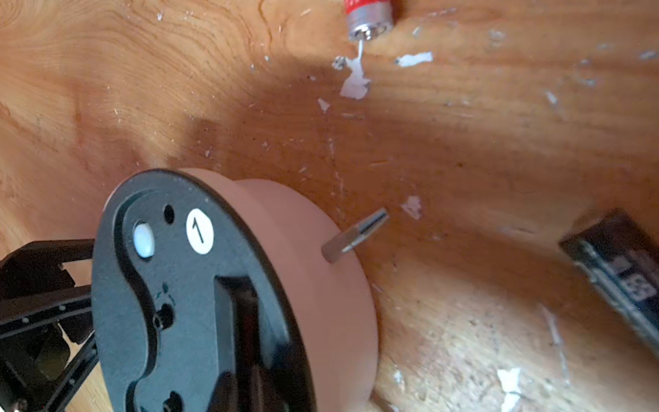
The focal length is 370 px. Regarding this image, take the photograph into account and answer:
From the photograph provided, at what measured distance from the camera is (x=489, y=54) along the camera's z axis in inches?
4.42

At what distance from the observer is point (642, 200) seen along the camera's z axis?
0.102 metres

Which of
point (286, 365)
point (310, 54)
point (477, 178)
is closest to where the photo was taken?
point (286, 365)

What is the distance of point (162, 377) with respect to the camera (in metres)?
0.128

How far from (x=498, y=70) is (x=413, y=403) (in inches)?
3.98

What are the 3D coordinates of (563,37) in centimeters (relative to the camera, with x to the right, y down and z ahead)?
(5.5, -3.9, 10.4)

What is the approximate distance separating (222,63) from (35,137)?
29.2cm

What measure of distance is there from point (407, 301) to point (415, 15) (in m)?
0.085

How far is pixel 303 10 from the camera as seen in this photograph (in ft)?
0.460

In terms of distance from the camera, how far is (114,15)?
0.702 feet

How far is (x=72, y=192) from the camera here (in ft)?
0.931

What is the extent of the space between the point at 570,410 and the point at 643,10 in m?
0.091

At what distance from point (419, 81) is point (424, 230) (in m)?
0.043

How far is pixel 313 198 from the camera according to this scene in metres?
0.150

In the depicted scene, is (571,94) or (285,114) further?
(285,114)

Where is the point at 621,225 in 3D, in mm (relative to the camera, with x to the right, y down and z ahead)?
(59, 3, 95)

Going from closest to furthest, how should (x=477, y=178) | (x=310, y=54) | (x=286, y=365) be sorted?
1. (x=286, y=365)
2. (x=477, y=178)
3. (x=310, y=54)

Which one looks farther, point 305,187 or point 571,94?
point 305,187

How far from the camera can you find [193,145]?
0.186m

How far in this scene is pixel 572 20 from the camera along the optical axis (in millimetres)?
103

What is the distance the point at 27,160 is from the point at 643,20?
18.28 inches

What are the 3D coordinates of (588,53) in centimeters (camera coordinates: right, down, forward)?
(5.9, -3.4, 10.2)
